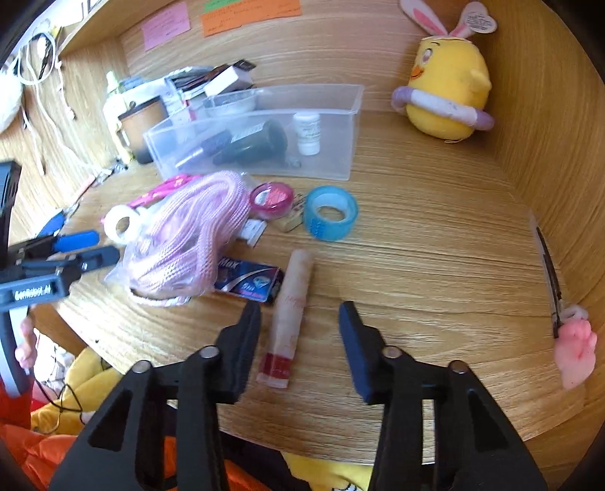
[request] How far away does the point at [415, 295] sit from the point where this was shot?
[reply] About 0.131 meters
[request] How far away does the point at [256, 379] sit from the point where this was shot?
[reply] About 0.101 meters
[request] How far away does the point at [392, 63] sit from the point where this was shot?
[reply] About 0.299 meters
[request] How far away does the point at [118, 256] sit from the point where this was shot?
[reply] About 0.163 meters
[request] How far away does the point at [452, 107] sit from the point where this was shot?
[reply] About 0.194 meters
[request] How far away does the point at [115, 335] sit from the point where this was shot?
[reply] About 0.130 meters
